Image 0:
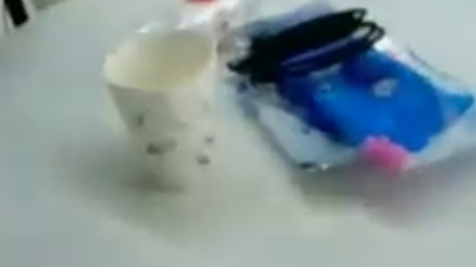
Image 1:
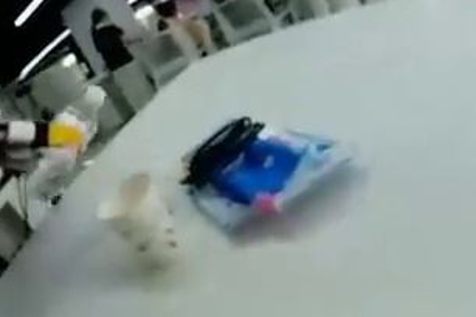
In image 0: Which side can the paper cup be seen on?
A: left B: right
A
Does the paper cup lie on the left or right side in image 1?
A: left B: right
A
